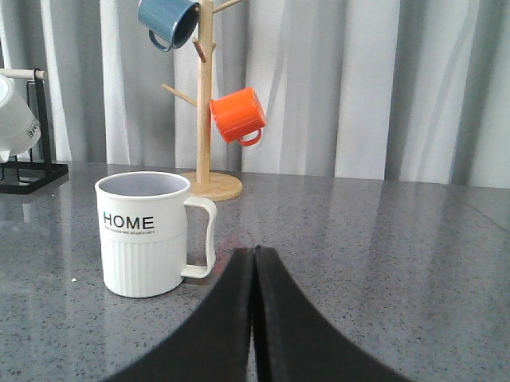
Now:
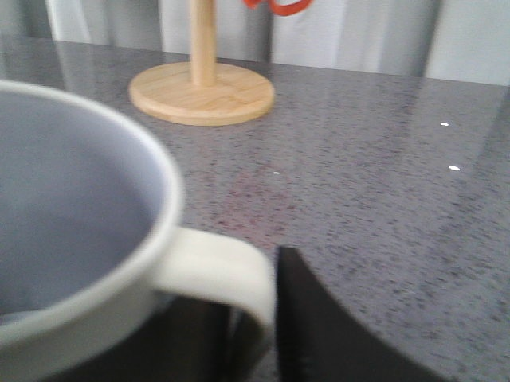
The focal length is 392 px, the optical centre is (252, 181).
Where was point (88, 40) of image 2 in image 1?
[129, 163]
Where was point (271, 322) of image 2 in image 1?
moved
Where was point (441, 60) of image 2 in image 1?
[341, 167]
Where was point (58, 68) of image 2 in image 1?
hidden
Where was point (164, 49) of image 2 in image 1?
[175, 166]
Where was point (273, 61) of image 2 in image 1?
[243, 170]
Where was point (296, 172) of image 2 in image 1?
[252, 219]
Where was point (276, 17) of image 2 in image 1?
[243, 147]
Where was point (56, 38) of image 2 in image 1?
[109, 162]
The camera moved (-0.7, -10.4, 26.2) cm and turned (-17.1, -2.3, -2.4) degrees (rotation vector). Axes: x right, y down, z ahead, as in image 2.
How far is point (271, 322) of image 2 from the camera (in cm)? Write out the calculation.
In image 1: it moved, so can't triangulate
Depth by eye ≈ 8.6 cm
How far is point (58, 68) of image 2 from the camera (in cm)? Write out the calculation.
In image 1: hidden, so can't triangulate
Depth by eye ≈ 40.8 cm
